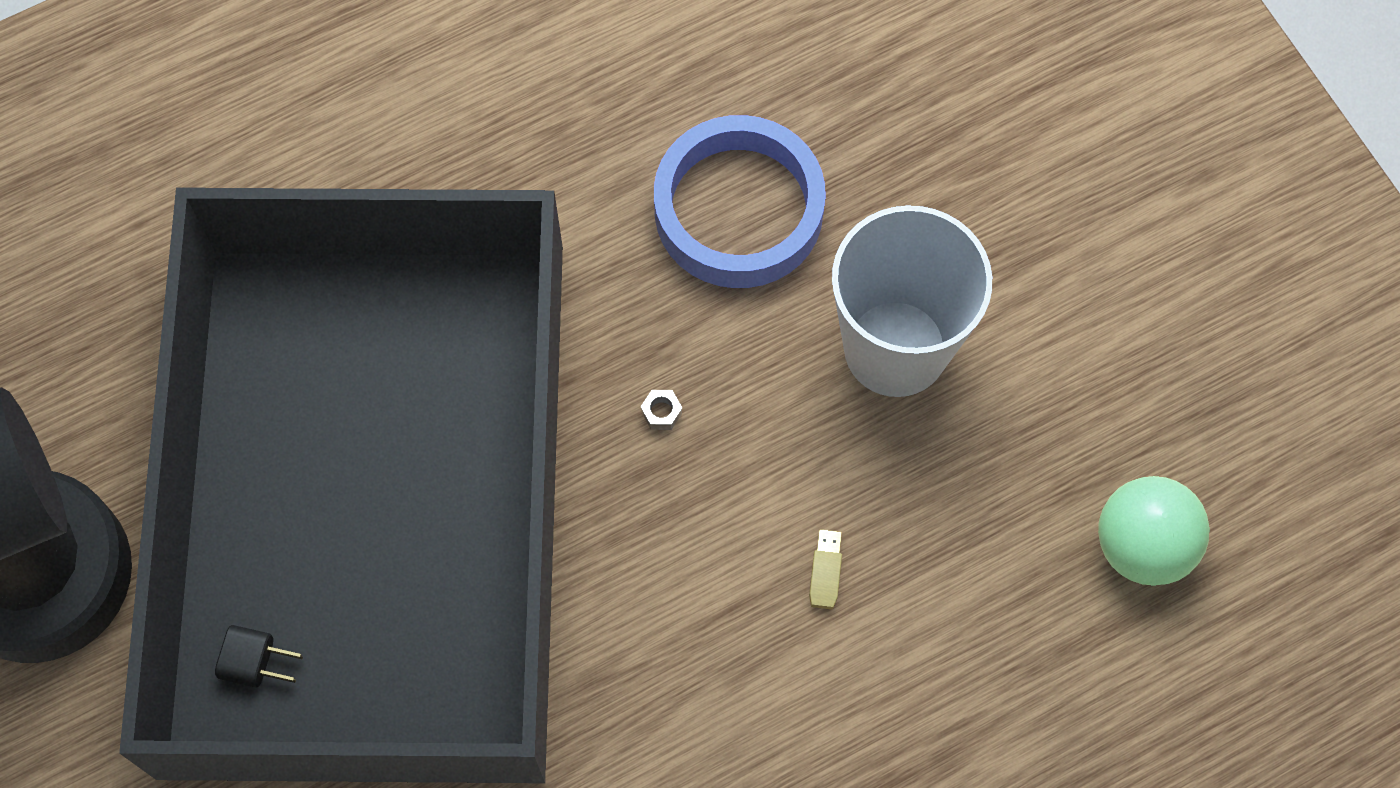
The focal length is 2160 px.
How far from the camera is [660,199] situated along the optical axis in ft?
3.914

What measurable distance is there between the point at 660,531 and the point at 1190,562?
10.91 inches

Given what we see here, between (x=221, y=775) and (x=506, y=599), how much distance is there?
0.170 metres

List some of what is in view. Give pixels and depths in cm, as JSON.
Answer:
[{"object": "ball", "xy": [1153, 530], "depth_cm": 109.6}, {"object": "cup", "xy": [908, 296], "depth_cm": 118.6}]

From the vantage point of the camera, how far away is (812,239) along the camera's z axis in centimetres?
119.3

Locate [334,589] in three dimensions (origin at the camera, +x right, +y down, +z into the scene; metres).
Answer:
(-0.193, 0.103, 1.139)

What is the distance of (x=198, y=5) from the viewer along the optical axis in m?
1.262

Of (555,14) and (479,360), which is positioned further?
(555,14)

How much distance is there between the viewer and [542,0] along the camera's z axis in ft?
4.144

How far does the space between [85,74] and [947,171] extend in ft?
1.640

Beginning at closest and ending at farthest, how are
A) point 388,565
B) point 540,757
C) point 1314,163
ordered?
point 540,757
point 388,565
point 1314,163

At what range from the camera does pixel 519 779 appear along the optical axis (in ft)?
3.600

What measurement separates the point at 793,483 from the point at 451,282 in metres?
0.222

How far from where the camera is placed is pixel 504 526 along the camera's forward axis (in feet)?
3.776

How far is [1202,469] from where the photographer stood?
116.5 centimetres

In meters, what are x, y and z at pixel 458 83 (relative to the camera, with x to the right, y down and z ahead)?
(-0.139, -0.179, 1.245)

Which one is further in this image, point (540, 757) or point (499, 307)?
point (499, 307)

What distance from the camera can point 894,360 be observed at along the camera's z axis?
1.101m
